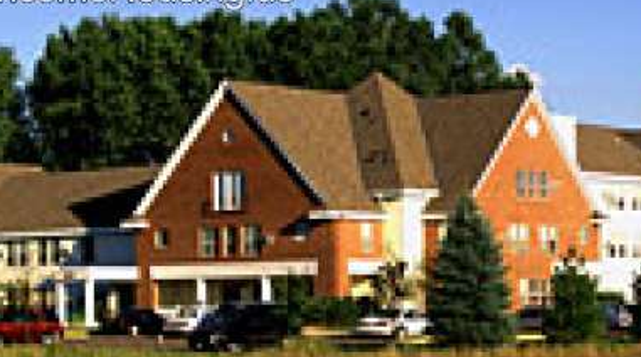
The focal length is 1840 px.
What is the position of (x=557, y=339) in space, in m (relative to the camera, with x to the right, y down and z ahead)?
(7.18, 4.87, 55.45)

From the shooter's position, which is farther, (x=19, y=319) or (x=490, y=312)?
(x=19, y=319)

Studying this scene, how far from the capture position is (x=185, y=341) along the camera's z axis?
234 feet

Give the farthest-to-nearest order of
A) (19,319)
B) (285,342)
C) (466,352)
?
(19,319) > (285,342) > (466,352)

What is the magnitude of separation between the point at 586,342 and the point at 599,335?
146 cm

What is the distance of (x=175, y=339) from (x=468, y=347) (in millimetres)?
22055

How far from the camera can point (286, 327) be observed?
6254cm

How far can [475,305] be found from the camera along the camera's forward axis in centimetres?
5597

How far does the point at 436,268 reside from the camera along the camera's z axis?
57060 millimetres

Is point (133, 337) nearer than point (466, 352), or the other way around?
point (466, 352)

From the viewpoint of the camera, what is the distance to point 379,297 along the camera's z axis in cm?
7885

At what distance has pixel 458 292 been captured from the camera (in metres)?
56.2

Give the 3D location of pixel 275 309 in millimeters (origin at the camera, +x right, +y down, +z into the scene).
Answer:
(-1544, 4437, 62662)

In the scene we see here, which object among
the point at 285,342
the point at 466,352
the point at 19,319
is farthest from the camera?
the point at 19,319

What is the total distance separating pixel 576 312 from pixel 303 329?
18.2 m

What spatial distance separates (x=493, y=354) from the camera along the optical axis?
50.3 m

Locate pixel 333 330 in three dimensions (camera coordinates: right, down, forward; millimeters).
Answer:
(528, 5980, 72225)

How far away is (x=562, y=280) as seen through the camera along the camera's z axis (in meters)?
55.8

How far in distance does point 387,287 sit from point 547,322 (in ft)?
75.8

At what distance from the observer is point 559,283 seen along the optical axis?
55624mm

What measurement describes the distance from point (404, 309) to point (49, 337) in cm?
1441

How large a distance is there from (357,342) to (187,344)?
6.25m

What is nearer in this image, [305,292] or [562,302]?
[562,302]
